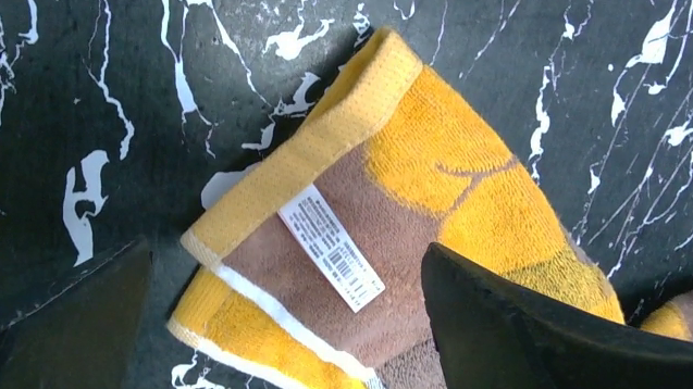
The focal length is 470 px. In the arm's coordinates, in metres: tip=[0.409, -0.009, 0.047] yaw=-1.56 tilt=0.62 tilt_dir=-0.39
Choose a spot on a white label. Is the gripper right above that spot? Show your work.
White label: at (312, 222)
Where the gripper would land: (272, 235)
Gap right in the image ≈ 0.013 m
Gap up in the image ≈ 0.005 m
Image right, in the arm's axes = (cos(yaw), sin(yaw)) = (cos(-1.56), sin(-1.56)) = (0.011, -1.000)
Image up, in the arm's axes = (-sin(yaw), cos(yaw)) = (1.000, 0.011)
Move = gap right × image right + gap up × image up = 0.013 × (0.011, -1.000) + 0.005 × (1.000, 0.011) = (0.005, -0.013) m
Target = tip + move = (0.409, -0.009) + (0.005, -0.013) = (0.414, -0.022) m
Distance to move = √(0.005² + (-0.013)²) = 0.014 m
Lined up (within 0.02 m)? 0.014 < 0.02, so yes
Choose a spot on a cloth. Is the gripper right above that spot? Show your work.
Cloth: at (418, 175)
Where the gripper would land: (272, 235)
Gap right in the image ≈ 0.053 m
Gap up in the image ≈ 0.018 m
Image right, in the arm's axes = (cos(yaw), sin(yaw)) = (cos(-1.56), sin(-1.56)) = (0.011, -1.000)
Image up, in the arm's axes = (-sin(yaw), cos(yaw)) = (1.000, 0.011)
Move = gap right × image right + gap up × image up = 0.053 × (0.011, -1.000) + 0.018 × (1.000, 0.011) = (0.019, -0.053) m
Target = tip + move = (0.409, -0.009) + (0.019, -0.053) = (0.428, -0.062) m
Distance to move = √(0.019² + (-0.053)²) = 0.056 m
Lined up (within 0.02 m)? 0.056 ≥ 0.02, so no
